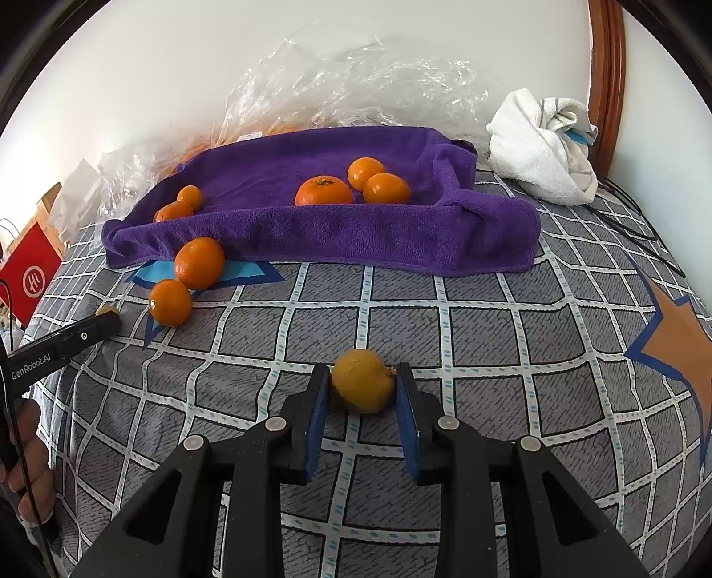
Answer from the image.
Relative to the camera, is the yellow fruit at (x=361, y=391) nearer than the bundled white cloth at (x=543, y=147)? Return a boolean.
true
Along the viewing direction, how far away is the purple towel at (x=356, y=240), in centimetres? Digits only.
16.4
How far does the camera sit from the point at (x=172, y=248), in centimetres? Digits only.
19.1
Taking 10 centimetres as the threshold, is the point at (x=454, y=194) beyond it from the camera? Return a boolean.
true
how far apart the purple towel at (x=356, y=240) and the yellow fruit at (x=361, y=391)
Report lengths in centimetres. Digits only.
9.5
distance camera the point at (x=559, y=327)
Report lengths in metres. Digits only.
0.128
